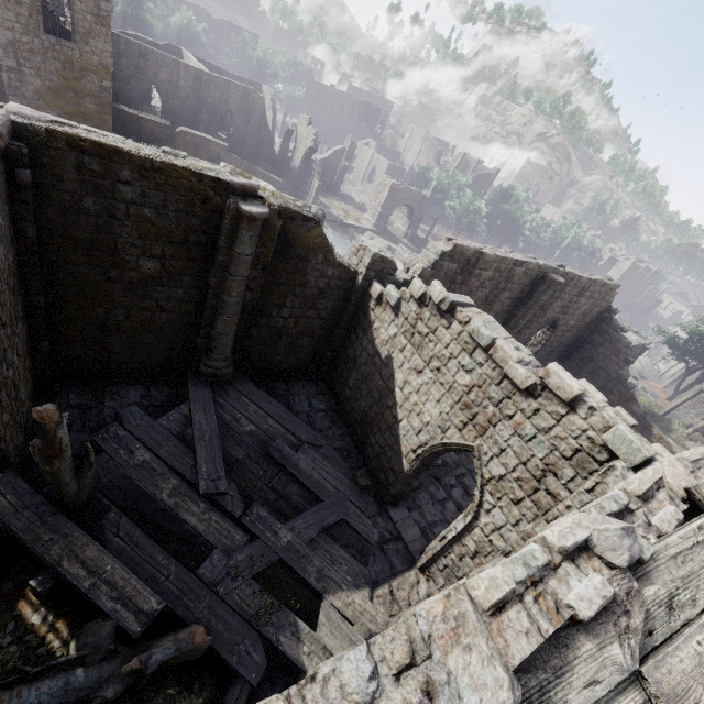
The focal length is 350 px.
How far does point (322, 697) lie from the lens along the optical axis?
2111 mm

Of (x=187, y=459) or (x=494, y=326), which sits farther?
(x=187, y=459)

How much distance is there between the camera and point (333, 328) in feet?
43.8

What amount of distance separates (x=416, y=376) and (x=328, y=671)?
840cm

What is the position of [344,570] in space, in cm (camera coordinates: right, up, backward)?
(-19, -567, -915)

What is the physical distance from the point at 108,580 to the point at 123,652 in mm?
1233

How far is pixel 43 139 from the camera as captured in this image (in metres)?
6.51

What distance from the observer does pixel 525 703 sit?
277 centimetres

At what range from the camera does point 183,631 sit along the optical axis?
6.51 m

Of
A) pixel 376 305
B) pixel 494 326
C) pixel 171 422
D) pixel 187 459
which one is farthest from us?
pixel 376 305

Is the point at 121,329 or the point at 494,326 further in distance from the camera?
the point at 121,329

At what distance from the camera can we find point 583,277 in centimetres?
1877

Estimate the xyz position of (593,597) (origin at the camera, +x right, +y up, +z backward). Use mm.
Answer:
(2243, -2284, -3270)

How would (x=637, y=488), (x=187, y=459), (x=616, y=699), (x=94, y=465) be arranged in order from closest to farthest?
1. (x=616, y=699)
2. (x=637, y=488)
3. (x=94, y=465)
4. (x=187, y=459)

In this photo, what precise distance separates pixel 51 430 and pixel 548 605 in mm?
6736

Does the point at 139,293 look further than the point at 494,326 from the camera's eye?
Yes

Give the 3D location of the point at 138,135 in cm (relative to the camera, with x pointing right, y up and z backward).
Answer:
(-1853, 1872, -3048)

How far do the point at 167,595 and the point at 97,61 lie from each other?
32249 millimetres

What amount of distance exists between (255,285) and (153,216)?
303 cm

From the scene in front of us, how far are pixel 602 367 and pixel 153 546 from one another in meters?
26.4

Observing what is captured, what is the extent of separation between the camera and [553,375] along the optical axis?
693 centimetres

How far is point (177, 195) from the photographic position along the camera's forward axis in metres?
8.16

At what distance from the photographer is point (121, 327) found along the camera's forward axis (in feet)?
31.9
